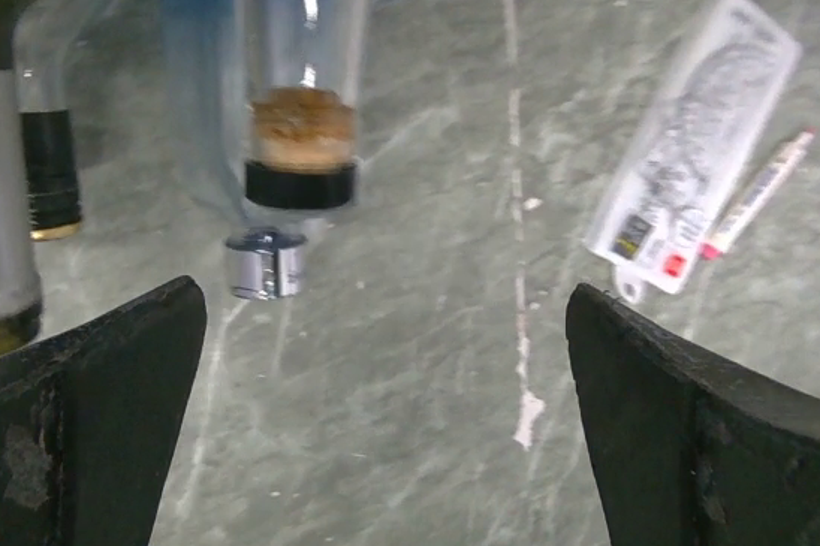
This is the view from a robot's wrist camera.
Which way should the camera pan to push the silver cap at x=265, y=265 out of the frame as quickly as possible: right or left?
right
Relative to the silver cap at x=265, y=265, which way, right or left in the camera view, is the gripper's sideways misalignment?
right
